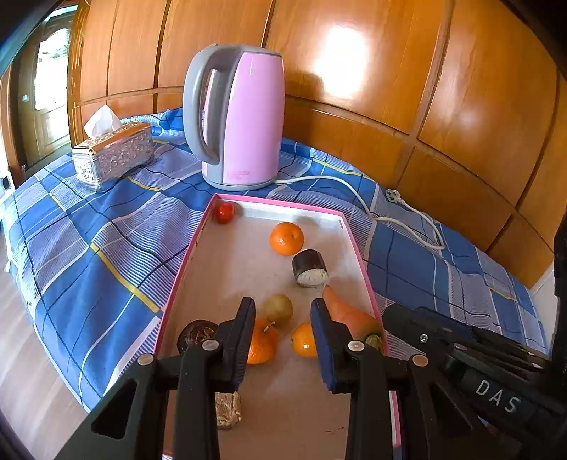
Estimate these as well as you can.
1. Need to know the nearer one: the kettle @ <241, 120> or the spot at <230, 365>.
The spot at <230, 365>
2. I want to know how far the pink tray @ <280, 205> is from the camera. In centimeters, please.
29.8 centimeters
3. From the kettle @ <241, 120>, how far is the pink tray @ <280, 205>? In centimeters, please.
13.9 centimeters
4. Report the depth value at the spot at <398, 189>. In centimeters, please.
46.2 centimeters
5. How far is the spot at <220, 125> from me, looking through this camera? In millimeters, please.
271 millimeters
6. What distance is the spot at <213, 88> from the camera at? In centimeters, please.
24.0 centimeters
